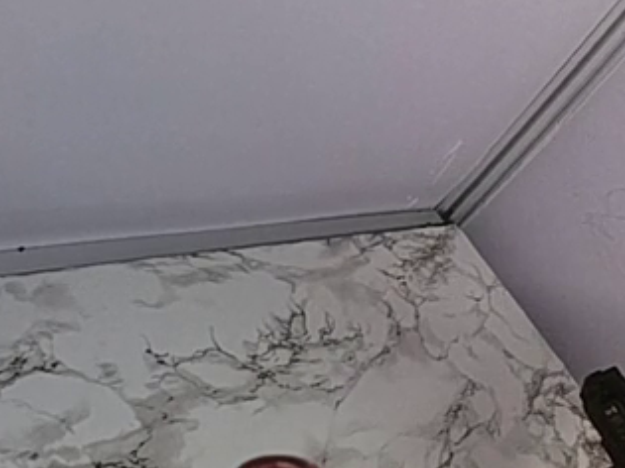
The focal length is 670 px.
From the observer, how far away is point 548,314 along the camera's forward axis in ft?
2.50

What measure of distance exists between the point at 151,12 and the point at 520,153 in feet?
1.73

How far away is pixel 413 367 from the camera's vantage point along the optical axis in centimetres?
54.5

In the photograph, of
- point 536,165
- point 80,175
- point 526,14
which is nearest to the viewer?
point 80,175

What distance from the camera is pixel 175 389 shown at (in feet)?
1.31

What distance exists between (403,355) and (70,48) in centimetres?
36.1

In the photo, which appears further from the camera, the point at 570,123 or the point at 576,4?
the point at 570,123

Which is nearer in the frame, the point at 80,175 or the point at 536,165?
the point at 80,175

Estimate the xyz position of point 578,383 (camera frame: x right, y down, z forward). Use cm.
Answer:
(31.8, 17.6, 74.4)

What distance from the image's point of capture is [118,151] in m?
0.42

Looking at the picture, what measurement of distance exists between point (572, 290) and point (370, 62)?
0.40 metres

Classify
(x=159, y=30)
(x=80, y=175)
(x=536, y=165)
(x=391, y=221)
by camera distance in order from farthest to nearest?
(x=536, y=165)
(x=391, y=221)
(x=80, y=175)
(x=159, y=30)

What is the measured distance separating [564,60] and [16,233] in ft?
1.91

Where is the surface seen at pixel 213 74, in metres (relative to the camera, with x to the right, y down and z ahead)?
(-0.063, -0.102, 0.417)

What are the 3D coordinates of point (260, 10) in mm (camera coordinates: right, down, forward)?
(-31, -138, 397)

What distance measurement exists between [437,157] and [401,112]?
0.13m

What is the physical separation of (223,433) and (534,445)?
315 millimetres

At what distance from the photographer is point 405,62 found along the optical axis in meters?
0.53

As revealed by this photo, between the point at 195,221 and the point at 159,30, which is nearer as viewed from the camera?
the point at 159,30

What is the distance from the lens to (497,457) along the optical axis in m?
0.53

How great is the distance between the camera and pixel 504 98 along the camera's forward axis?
0.69 m

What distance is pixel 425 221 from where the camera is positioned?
75.5 centimetres

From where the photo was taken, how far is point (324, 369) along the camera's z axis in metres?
0.49
